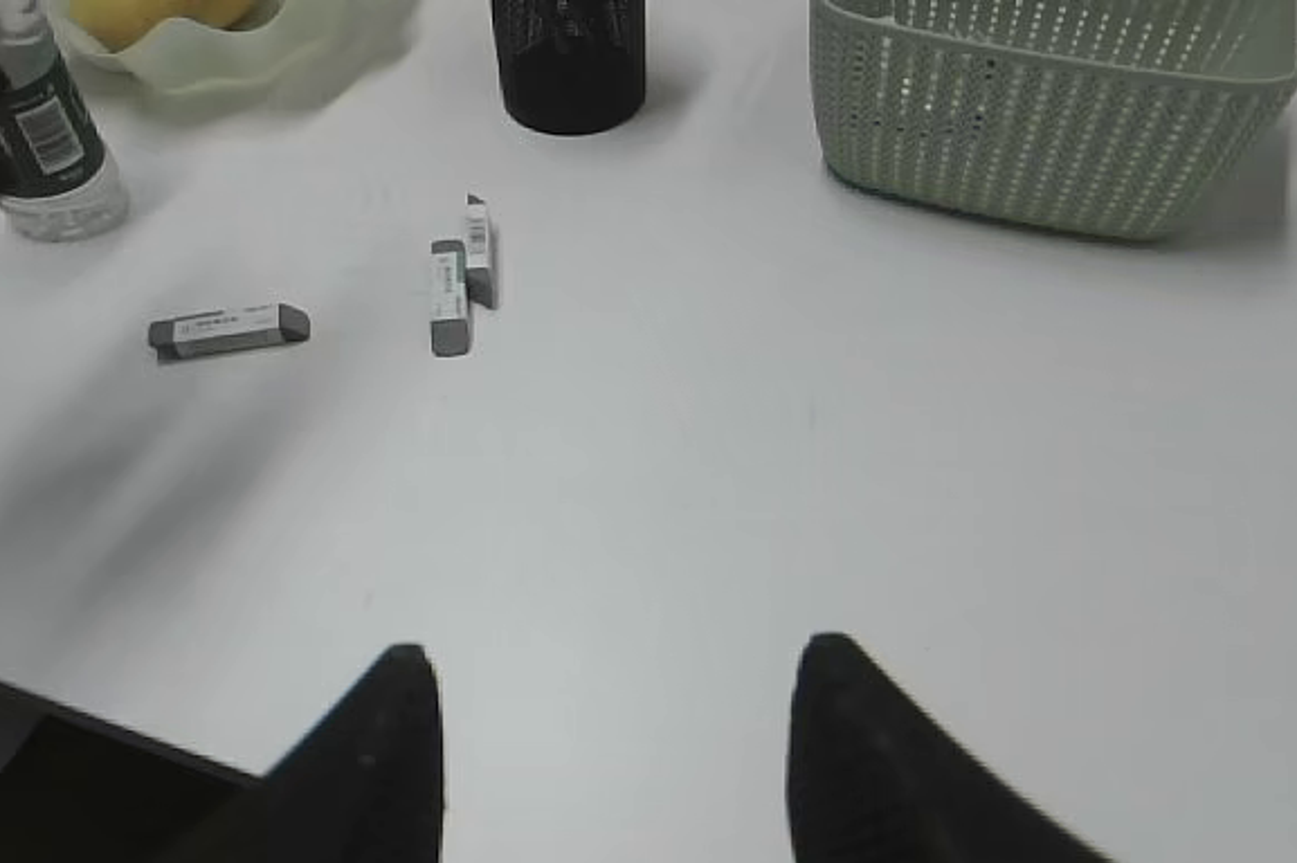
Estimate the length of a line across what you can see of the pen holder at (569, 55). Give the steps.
True size ~ 7.1 cm
Edge pixels: (500, 67), (644, 67)
Apparent size = 644 - 500 = 144 px
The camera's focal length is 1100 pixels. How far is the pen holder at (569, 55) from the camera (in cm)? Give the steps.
Distance from the camera = focal length * true size / apparent size = 1100 * 7.1 / 144 = 54.2 cm
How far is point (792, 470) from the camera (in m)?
0.419
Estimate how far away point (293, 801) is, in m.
0.086
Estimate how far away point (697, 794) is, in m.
0.342
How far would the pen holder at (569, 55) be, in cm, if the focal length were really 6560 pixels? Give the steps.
Distance from the camera = focal length * true size / apparent size = 6560 * 7.1 / 144 = 323.4 cm
